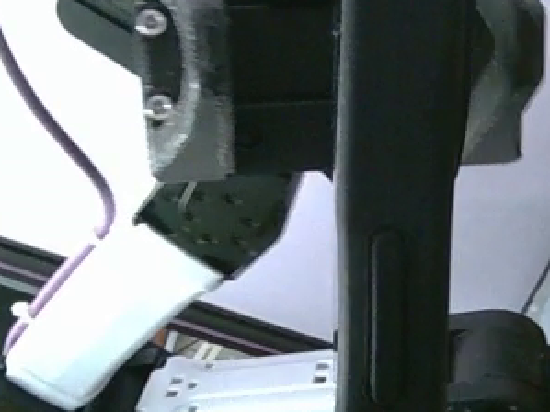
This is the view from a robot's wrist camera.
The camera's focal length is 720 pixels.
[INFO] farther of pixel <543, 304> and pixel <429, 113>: Pixel <543, 304>.
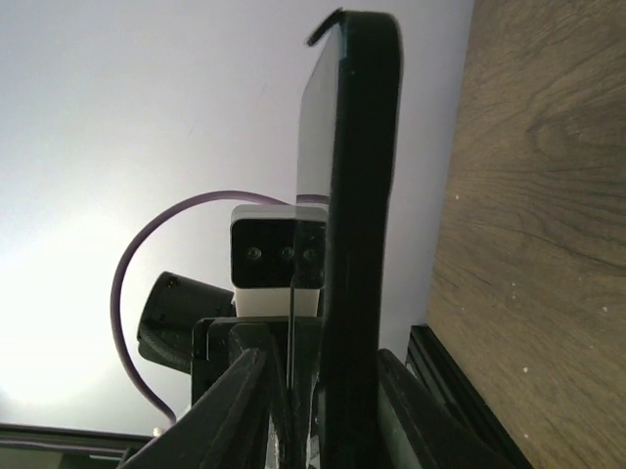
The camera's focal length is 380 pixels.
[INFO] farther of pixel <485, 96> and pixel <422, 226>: Pixel <422, 226>.
